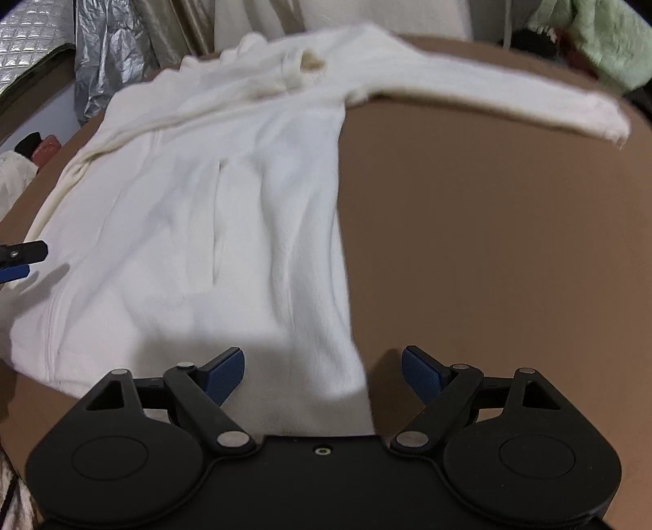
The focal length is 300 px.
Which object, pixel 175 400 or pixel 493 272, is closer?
pixel 175 400

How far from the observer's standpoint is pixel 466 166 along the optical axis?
0.24 m

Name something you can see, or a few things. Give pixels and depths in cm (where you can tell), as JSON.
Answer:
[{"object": "cream long-sleeved garment", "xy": [228, 228]}, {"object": "silvery quilted sheet", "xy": [34, 37]}, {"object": "green garment", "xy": [602, 36]}, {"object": "brown table", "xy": [489, 253], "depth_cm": 19.0}]

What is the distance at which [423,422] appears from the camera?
6.3 centimetres

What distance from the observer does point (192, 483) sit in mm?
41

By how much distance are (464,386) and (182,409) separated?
0.08m

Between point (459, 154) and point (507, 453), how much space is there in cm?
26.9

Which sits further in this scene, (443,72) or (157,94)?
(157,94)

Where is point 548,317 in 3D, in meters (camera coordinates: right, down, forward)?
(0.150, 0.025, 0.157)

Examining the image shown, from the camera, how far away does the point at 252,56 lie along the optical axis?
1.198 ft

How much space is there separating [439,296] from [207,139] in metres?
0.28

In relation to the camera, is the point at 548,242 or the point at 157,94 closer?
the point at 548,242

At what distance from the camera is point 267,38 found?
2.472ft

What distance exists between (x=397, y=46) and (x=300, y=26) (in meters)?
0.56

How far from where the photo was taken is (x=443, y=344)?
16.3 cm

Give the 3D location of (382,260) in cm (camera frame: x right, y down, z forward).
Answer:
(4.2, -1.3, 20.0)

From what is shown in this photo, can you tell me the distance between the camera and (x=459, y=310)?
173 millimetres

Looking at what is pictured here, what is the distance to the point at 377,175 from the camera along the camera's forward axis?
9.59 inches
